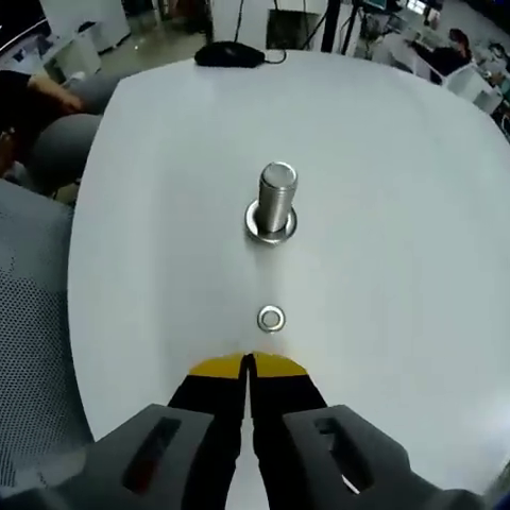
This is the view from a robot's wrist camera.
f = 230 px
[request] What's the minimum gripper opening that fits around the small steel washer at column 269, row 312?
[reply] Roughly 0.019 metres.
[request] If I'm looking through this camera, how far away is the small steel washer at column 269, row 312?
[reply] Roughly 0.153 metres.
